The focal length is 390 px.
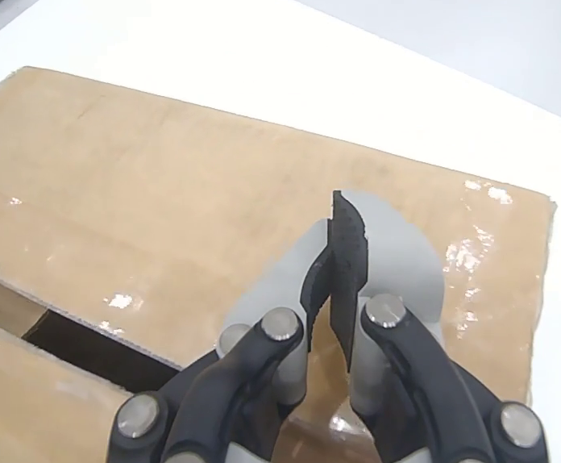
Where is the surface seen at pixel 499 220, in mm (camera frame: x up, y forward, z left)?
(4, 148, -89)

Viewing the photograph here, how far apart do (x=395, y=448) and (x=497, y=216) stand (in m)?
0.109

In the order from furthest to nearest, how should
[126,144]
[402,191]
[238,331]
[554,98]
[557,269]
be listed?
[554,98]
[557,269]
[126,144]
[402,191]
[238,331]

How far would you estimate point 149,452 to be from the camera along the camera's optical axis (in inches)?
2.71

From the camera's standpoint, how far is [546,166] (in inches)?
12.46

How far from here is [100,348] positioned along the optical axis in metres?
0.170

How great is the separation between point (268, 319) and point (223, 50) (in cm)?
45.0

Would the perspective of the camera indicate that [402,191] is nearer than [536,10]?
Yes

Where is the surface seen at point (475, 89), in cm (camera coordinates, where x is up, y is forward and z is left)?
(14.5, 36.6, -19.5)

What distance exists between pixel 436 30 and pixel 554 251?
116.0 cm

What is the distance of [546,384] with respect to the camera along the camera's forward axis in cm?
25.6

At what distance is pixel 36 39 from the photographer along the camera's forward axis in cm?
54.6

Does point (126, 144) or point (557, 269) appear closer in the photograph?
point (126, 144)

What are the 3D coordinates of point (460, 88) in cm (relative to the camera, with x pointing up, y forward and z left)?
(14.6, 37.0, -18.0)

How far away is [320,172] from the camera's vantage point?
179 mm

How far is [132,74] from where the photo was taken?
0.479 m

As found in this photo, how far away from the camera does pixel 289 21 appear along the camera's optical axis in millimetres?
461

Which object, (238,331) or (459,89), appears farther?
(459,89)

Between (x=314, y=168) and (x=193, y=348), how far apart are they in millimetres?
92

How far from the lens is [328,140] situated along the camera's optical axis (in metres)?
0.186

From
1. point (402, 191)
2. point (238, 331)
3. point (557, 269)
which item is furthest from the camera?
point (557, 269)

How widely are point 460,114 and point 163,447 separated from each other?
1.246 feet

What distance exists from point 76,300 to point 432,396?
154mm
